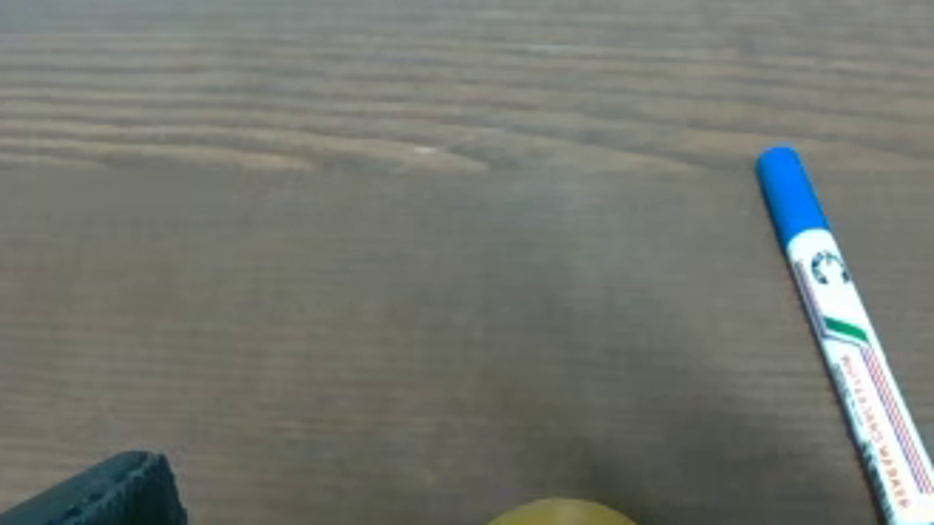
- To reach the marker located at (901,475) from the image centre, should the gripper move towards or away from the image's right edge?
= towards
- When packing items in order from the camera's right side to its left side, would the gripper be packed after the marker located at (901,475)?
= yes
